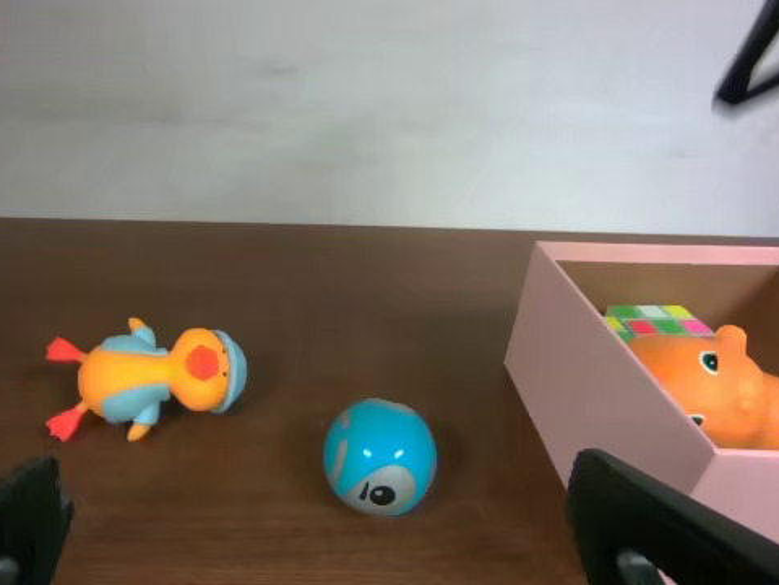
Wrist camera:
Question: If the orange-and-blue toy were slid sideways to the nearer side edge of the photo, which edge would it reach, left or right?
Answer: left

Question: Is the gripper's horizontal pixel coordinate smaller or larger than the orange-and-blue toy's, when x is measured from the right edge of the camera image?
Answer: smaller

